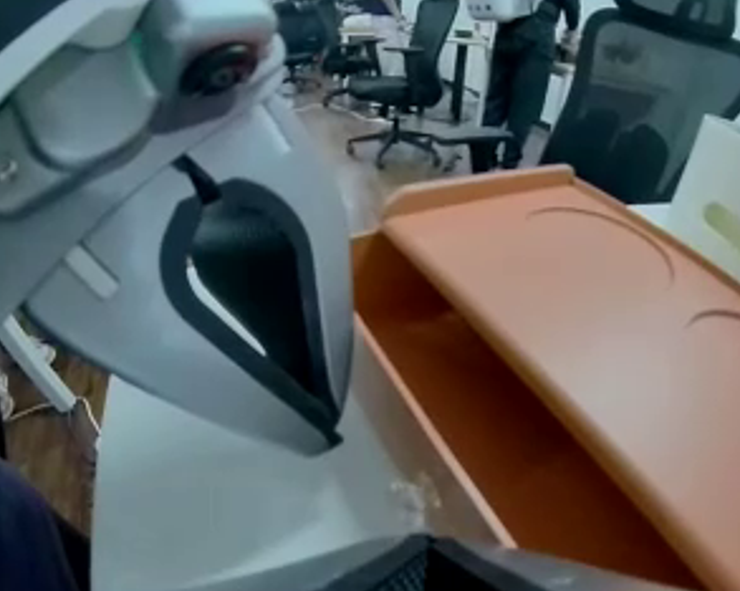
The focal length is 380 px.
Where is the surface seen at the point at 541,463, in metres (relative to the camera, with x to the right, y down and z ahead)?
(0.078, 0.077, 0.152)

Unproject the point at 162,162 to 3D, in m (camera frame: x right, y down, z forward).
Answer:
(-0.053, -0.035, 0.095)

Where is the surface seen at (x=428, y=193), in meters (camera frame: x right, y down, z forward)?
(0.031, -0.057, 0.209)

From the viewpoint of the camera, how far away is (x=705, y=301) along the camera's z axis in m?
0.142

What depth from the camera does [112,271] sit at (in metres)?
0.089

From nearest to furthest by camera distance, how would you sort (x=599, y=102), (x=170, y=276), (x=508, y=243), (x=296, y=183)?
(x=170, y=276) < (x=296, y=183) < (x=508, y=243) < (x=599, y=102)

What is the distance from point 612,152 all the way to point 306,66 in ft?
14.655

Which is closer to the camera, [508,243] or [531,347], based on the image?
[531,347]

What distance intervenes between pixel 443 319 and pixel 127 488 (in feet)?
0.648

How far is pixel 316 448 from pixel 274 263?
66mm

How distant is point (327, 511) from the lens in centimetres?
15.0

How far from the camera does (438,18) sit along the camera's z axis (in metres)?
2.237

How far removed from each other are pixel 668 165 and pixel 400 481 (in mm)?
1042

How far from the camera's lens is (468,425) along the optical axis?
6.82 inches

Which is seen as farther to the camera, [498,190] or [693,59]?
[693,59]

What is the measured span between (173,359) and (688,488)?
0.506ft

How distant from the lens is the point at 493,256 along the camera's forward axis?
179mm

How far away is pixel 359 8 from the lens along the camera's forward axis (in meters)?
3.545

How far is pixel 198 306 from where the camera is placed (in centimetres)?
10.3

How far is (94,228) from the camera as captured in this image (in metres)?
0.087

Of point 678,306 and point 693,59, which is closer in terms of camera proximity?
point 678,306

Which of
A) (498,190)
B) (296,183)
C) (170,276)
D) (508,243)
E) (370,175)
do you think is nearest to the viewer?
(170,276)

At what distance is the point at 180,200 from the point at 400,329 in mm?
154
